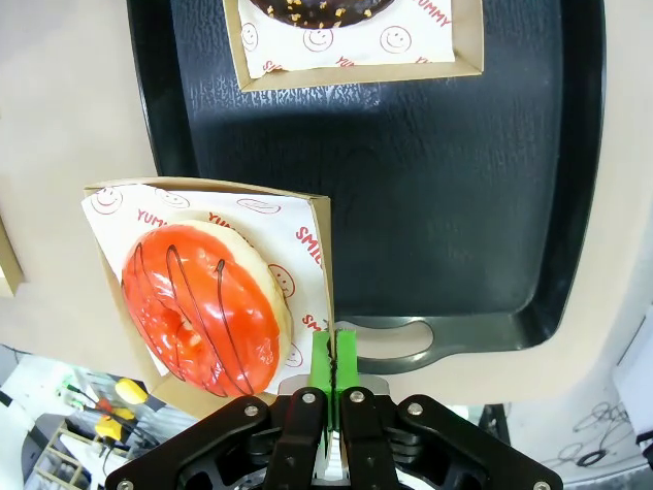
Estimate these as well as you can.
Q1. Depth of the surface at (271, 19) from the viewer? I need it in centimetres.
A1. roughly 17.1cm

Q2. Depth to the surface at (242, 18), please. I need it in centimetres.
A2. roughly 17.2cm

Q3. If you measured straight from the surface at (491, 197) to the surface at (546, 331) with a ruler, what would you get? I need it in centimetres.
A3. roughly 11.8cm

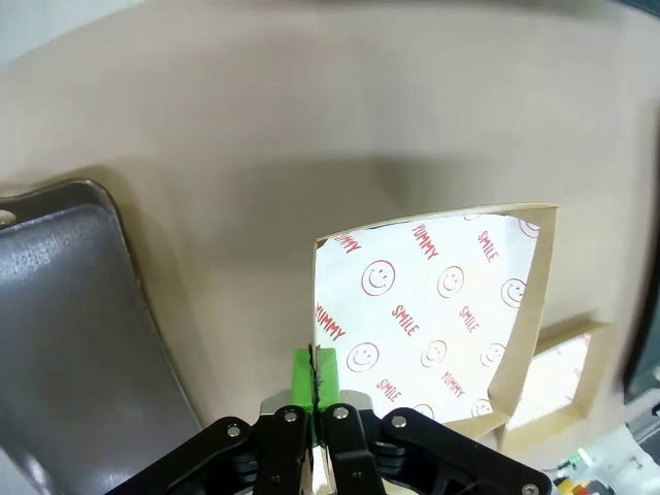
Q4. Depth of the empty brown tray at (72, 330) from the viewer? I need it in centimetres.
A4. roughly 25.2cm

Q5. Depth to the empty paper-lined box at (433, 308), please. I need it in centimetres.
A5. roughly 16.9cm

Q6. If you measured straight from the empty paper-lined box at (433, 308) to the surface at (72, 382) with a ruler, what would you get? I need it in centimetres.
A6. roughly 30.5cm

